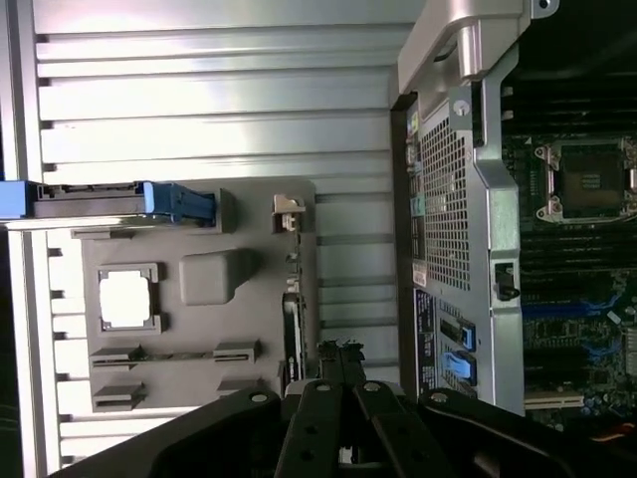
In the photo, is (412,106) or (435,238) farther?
(412,106)

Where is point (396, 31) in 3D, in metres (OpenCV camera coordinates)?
(0.074, -0.198, 0.363)

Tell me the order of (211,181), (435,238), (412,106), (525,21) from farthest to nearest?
(211,181) > (412,106) > (435,238) > (525,21)

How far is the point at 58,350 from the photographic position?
0.372 metres

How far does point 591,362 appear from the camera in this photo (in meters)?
0.358

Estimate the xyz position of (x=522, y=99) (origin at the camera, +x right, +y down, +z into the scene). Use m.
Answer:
(0.182, -0.129, 0.345)

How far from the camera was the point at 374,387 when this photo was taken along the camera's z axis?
0.111 m

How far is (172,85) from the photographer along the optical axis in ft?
1.199

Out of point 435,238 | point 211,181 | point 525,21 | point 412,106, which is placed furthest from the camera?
point 211,181

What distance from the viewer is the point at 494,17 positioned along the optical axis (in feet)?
0.663

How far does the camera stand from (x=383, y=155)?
14.50 inches

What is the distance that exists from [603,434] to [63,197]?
445 millimetres

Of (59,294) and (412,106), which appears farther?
(59,294)

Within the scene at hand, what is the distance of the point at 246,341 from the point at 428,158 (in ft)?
0.748

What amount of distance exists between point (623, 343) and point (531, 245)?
0.413 ft

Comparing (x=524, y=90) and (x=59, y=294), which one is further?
(x=59, y=294)

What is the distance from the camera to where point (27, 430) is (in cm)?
37.2

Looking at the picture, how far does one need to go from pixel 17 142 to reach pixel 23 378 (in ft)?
0.735

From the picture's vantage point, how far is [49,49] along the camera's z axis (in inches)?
14.35

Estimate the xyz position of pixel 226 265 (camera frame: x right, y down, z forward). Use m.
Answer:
(-0.053, 0.012, 0.227)

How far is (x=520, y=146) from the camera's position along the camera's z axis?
35.2 cm

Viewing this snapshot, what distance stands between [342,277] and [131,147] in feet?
0.767

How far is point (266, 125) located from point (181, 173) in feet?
0.300
